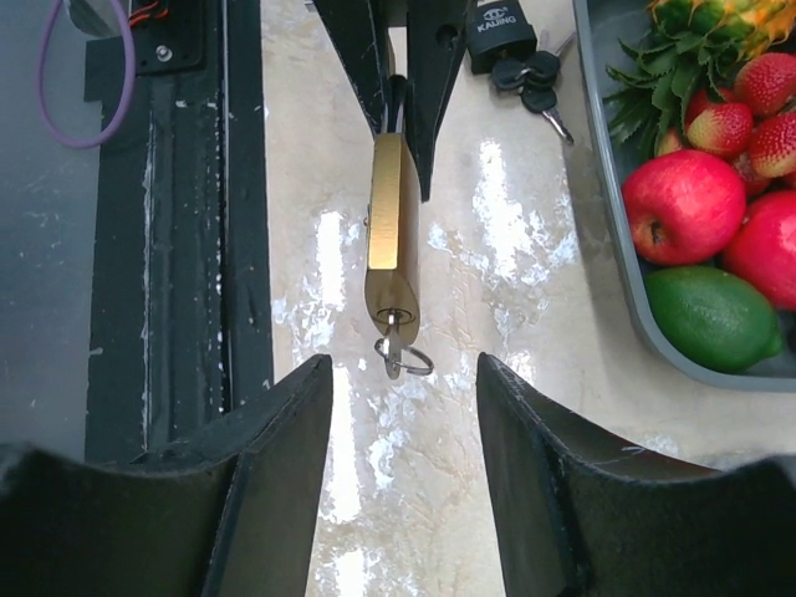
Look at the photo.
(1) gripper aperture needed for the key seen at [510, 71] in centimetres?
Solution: 3 centimetres
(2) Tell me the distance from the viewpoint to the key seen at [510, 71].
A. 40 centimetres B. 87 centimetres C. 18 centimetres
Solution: A
